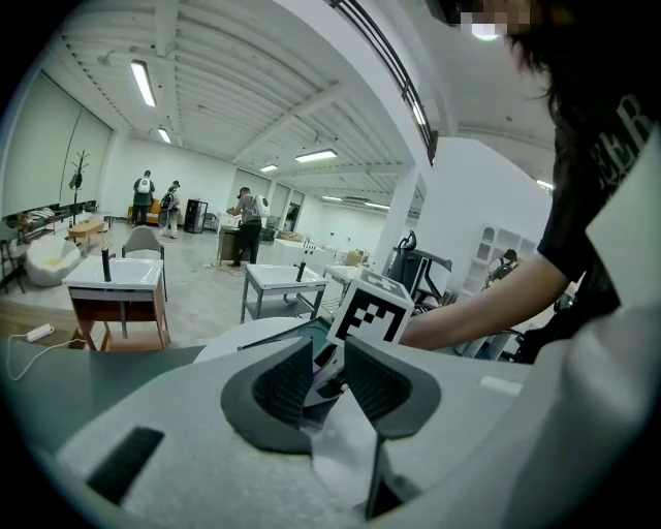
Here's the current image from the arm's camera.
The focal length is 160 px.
The point at (235, 138) and the point at (303, 319) differ in depth, and the closer of them is the point at (303, 319).
distance from the point at (235, 138) to the point at (234, 181) is roughly 1.89 metres
Straight-line distance, the point at (451, 158) to the point at (433, 192): 0.89 metres.
The z-distance from the camera to the point at (209, 168) is 3.97 metres.
The point at (451, 158) has a depth from the camera of 2.38 metres.
Of the point at (234, 181) and the point at (433, 192), the more remote from the camera is the point at (234, 181).
